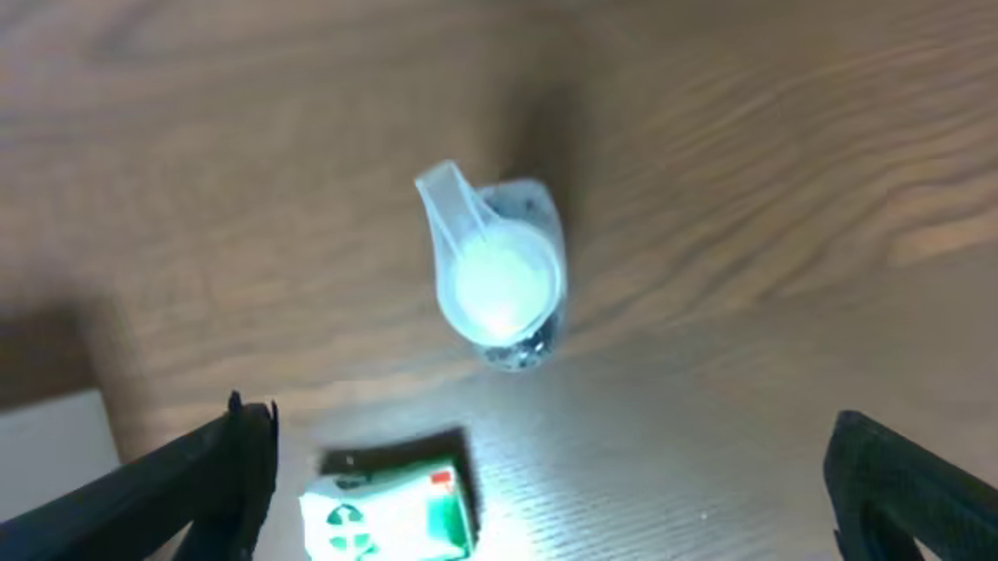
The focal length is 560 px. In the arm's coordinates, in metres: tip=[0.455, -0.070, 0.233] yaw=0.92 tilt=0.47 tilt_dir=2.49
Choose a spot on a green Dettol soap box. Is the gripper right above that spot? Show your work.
Green Dettol soap box: pixel (390, 515)
Spot straight below the gripper: (549, 323)
Error right in the image ≈ -0.084 m
Error up in the image ≈ -0.102 m
Image right, in the arm's axes = (cos(yaw), sin(yaw)) = (cos(0.92), sin(0.92)) = (0.606, 0.796)
Image up, in the arm's axes = (-sin(yaw), cos(yaw)) = (-0.796, 0.606)
Move = error right × image right + error up × image up = -0.084 × (0.606, 0.796) + (-0.102) × (-0.796, 0.606) = (0.030, -0.129) m
Target = tip + move = (0.455, -0.070) + (0.030, -0.129) = (0.485, -0.199) m
Distance to move = √(0.030² + (-0.129)²) = 0.132 m
Lined up (within 0.02 m)? 0.132 ≥ 0.02, so no
